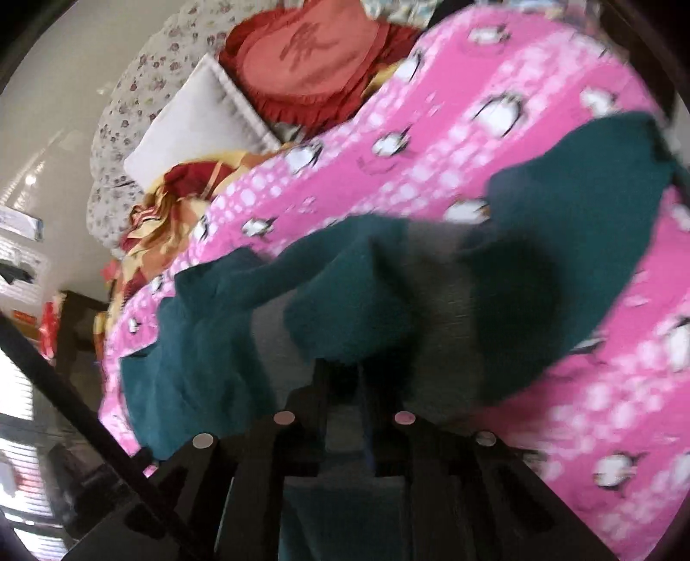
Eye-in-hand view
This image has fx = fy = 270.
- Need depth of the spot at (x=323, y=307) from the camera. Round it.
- 14 cm
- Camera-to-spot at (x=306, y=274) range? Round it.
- 18 cm
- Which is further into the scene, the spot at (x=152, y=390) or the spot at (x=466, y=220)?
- the spot at (x=152, y=390)
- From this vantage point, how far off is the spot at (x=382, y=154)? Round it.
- 26 cm
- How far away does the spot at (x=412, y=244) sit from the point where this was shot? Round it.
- 13 cm
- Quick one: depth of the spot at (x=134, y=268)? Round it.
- 55 cm
